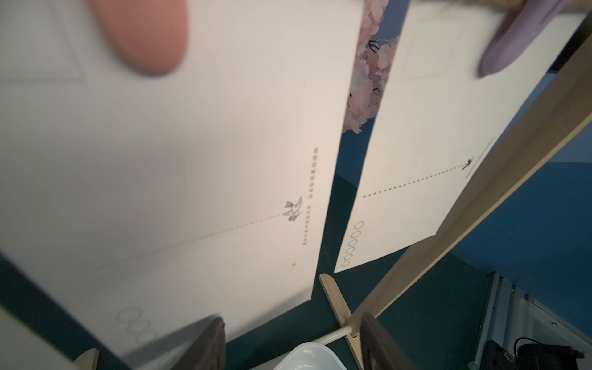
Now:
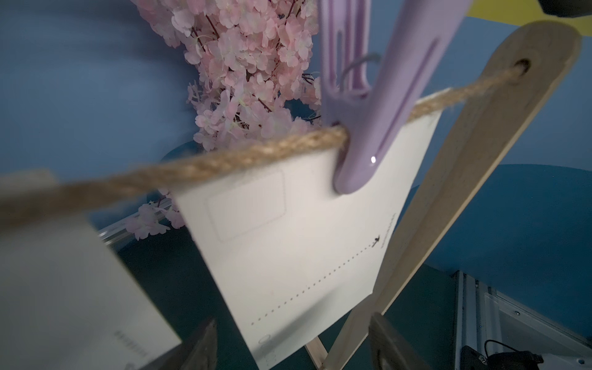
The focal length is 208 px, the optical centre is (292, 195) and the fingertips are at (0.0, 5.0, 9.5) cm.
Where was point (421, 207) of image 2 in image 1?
[510, 147]
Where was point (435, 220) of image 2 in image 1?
[516, 167]
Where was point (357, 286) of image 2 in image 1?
[431, 213]
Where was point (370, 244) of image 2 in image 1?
[462, 164]
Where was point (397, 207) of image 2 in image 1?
[499, 130]
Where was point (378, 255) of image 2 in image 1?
[460, 184]
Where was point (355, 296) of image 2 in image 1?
[420, 227]
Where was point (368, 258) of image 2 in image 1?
[453, 182]
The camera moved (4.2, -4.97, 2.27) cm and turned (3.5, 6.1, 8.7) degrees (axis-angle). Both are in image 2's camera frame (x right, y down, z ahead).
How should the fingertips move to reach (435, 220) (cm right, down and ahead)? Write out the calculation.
Match in image 1: (516, 167)
Lens distortion: small
Corrected for the turn = (516, 167) rotated by (-3.5, -6.1, -8.7) degrees = (466, 154)
Parallax in y = 154 - 220 = -66 px
Pixels from centre = 154 - 195 = -41 px
Depth = (focal length · move down - pixels from centre · move ahead) / parallax = (208 · (-4.97) - (-41) · 2.27) / (-66) = (-1033.76 - (-93.07)) / (-66) = -940.69 / (-66) = 14.3 cm
Right of the camera = (x - centre x) · depth / focal length = (435 - 292) · 14.3 / 208 = 9.8 cm
Down from the camera = (y - centre y) · depth / focal length = (220 - 195) · 14.3 / 208 = 1.7 cm
Offset = (right, down, depth) - fingertips = (9.8, 1.7, 14.3) - (0.0, 5.0, 9.5) = (9.8, -3.3, 4.8) cm
Between the fingers? no
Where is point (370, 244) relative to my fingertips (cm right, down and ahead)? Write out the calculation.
Match in image 1: (462, 164)
Lens distortion: small
Corrected for the turn = (462, 164) rotated by (-3.5, -6.1, -8.7) degrees = (422, 157)
Parallax in y = 157 - 244 = -87 px
Pixels from centre = 157 - 195 = -38 px
Depth = (focal length · move down - pixels from centre · move ahead) / parallax = (208 · (-4.97) - (-38) · 2.27) / (-87) = (-1033.76 - (-86.26)) / (-87) = -947.5 / (-87) = 10.9 cm
Right of the camera ≈ 4.1 cm
Down from the camera ≈ 2.4 cm
Offset = (right, down, depth) - fingertips = (4.1, 2.4, 10.9) - (0.0, 5.0, 9.5) = (4.1, -2.6, 1.4) cm
Between the fingers? no
